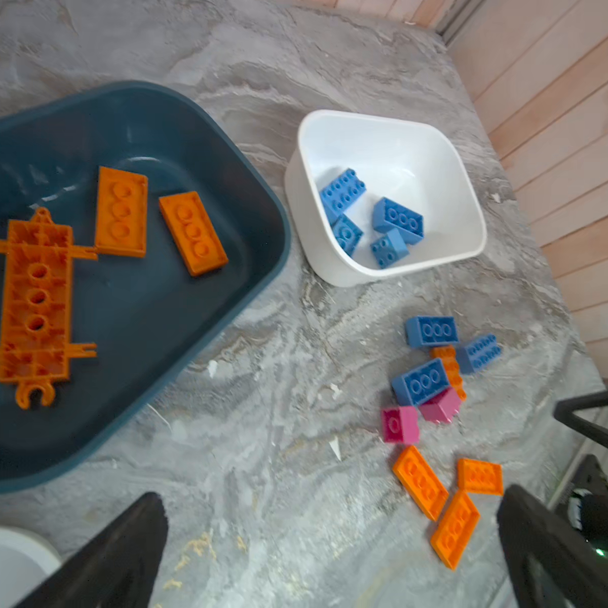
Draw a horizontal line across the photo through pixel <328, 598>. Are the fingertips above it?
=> Yes.
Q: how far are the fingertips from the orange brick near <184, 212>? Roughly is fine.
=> Approximately 264mm.
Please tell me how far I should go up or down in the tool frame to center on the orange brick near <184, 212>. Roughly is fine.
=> The up/down offset of the orange brick near <184, 212> from the tool axis, in the tool frame, is 31mm up.
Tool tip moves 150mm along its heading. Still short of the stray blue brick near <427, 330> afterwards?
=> yes
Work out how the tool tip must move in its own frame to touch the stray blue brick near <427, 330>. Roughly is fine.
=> You'd move 117mm to the right, 106mm down and 282mm forward.
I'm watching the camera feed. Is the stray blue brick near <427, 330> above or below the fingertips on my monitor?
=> In the picture, the stray blue brick near <427, 330> is above the fingertips.
